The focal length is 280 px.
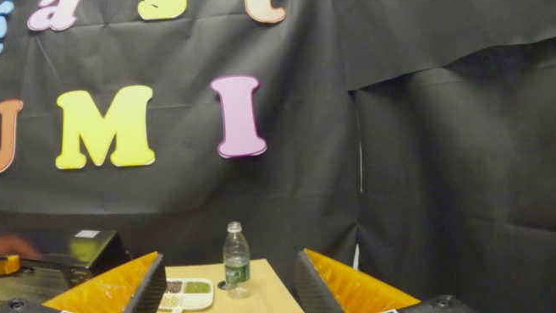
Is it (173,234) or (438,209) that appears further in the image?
(173,234)

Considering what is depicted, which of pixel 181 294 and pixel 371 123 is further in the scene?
pixel 371 123

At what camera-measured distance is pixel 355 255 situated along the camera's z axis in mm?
1057

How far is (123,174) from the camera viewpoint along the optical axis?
0.79 m

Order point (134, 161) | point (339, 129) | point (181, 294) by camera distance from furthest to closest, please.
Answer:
1. point (339, 129)
2. point (134, 161)
3. point (181, 294)

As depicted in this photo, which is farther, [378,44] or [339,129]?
[339,129]

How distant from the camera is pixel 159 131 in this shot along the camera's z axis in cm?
83.3

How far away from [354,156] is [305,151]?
0.641 ft

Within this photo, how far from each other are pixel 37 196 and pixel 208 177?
0.62 metres

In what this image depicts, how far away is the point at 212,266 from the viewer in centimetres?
76.6

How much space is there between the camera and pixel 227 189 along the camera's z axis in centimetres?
89.7

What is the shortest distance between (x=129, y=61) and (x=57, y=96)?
0.986ft

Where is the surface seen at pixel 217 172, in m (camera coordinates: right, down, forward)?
(-0.199, 0.062, 0.880)

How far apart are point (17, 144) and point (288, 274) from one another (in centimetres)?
114.4

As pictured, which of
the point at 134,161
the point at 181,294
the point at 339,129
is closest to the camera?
the point at 181,294

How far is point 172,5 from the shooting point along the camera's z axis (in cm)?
83.6

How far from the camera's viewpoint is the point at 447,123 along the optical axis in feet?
2.01

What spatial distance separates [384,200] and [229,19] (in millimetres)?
925

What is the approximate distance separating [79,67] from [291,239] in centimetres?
105.5

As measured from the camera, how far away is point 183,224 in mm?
847

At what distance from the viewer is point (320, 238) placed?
1001 mm

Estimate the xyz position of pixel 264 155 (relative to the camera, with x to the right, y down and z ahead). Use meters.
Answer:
(-0.046, -0.005, 0.939)

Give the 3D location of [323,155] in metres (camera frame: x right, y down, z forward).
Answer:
(0.168, -0.005, 0.991)
